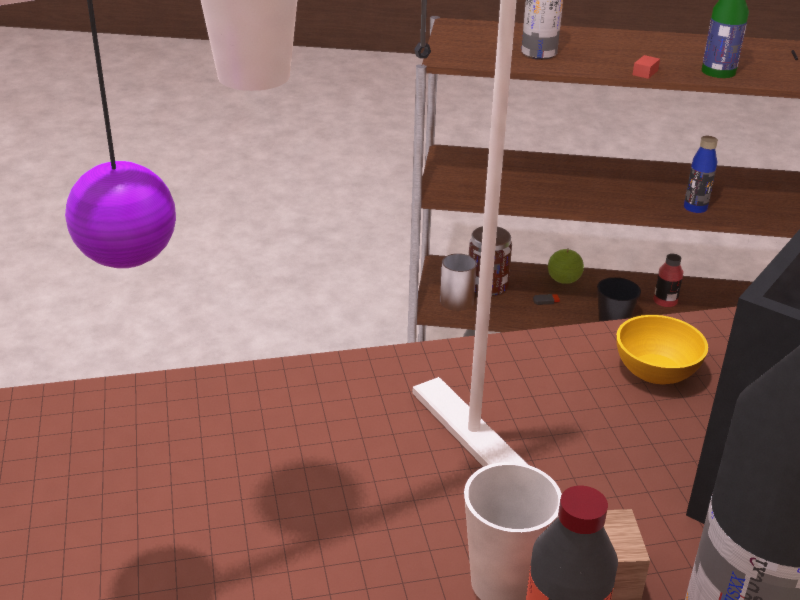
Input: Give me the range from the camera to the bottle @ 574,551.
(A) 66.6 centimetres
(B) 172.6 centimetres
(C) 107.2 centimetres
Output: (A)
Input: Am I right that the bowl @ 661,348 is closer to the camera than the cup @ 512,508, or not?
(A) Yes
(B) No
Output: (B)
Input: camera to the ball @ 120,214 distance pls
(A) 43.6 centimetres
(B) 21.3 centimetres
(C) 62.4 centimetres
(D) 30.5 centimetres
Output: (C)
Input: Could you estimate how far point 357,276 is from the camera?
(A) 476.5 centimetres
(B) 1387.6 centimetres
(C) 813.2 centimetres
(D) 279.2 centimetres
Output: (D)
